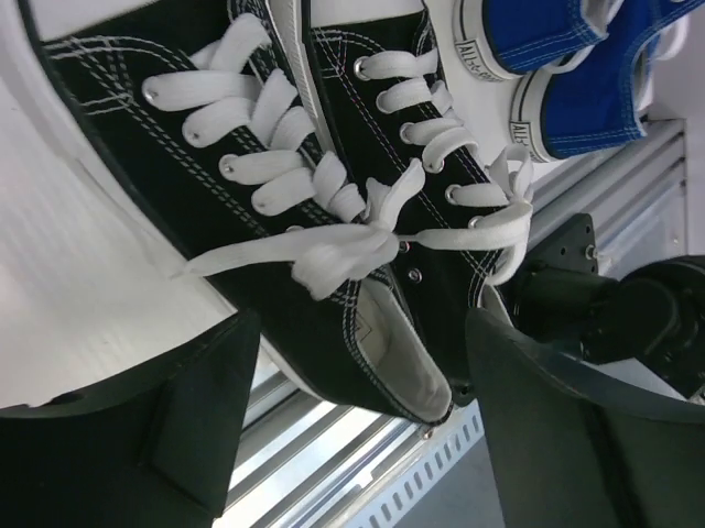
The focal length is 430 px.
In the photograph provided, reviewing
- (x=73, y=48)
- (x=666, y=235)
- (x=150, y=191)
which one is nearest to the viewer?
(x=73, y=48)

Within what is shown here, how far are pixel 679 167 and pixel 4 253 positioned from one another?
0.61 m

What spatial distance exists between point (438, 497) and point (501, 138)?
279 mm

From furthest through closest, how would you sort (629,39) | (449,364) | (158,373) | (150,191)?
(629,39) > (449,364) > (150,191) > (158,373)

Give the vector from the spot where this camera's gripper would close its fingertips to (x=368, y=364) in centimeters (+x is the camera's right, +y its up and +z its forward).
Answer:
(0.3, -2.4, 3.7)

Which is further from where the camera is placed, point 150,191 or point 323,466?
point 323,466

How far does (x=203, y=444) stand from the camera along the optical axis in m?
0.10

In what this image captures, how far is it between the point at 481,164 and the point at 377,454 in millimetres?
204

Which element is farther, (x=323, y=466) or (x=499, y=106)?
(x=499, y=106)

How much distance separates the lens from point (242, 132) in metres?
0.14

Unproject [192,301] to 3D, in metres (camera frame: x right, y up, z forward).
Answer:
(-0.078, -0.018, 0.202)

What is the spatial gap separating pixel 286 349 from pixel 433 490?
0.699ft

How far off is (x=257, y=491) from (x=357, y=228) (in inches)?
7.17

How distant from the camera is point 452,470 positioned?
0.34m

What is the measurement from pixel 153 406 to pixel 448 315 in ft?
0.54

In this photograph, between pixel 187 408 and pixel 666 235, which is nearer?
pixel 187 408

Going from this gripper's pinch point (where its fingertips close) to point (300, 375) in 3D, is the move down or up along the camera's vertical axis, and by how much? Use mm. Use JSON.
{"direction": "down", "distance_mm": 34}

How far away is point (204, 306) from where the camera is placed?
0.673 ft

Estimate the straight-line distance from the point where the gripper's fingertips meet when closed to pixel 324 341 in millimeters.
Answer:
39

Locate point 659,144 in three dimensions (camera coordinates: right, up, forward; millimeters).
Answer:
(322, 129, 455)

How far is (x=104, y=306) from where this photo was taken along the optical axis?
0.18 metres

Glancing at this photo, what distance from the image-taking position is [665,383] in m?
0.23

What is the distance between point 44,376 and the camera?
6.81 inches

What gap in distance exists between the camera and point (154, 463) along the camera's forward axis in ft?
0.25

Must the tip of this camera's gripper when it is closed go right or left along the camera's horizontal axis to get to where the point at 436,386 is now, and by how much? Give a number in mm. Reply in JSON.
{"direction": "right", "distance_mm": 36}

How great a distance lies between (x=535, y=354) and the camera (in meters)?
0.10

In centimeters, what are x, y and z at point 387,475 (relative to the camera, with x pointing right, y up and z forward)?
(2.0, -14.7, 29.7)
